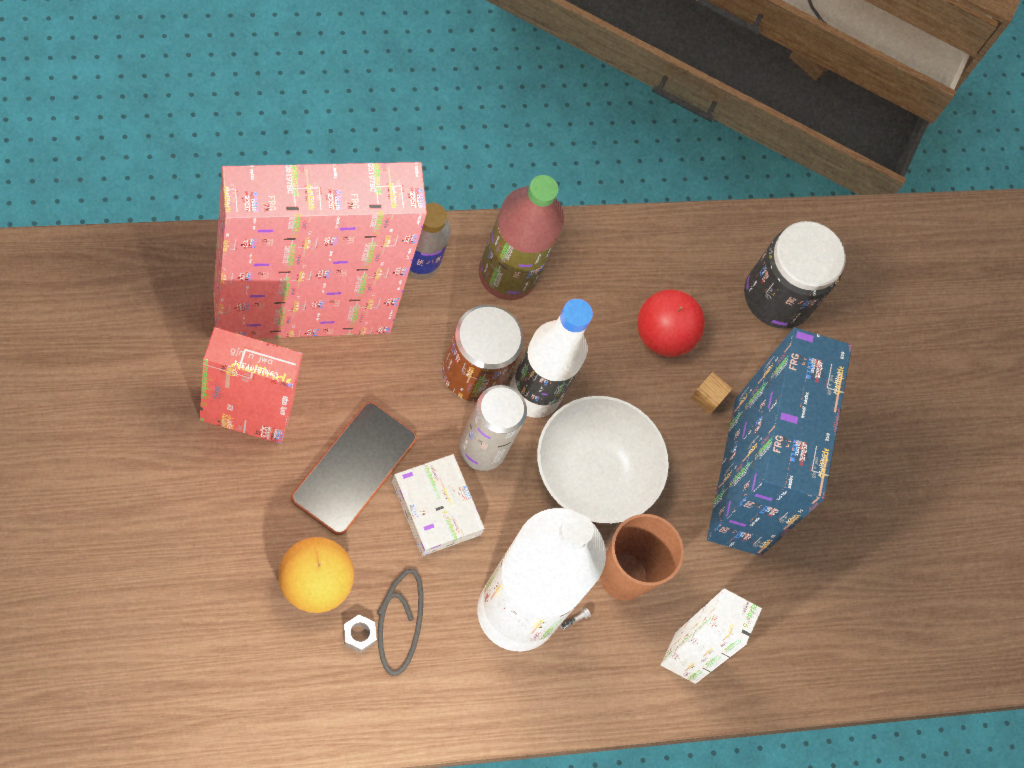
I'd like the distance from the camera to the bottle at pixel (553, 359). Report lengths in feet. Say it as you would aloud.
six feet

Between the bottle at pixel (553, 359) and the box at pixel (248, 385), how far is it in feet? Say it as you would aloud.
one foot

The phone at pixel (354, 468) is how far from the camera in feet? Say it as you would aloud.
seven feet

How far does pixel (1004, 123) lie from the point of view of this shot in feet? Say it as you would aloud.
eleven feet

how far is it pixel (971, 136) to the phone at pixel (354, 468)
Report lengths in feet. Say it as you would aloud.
six feet

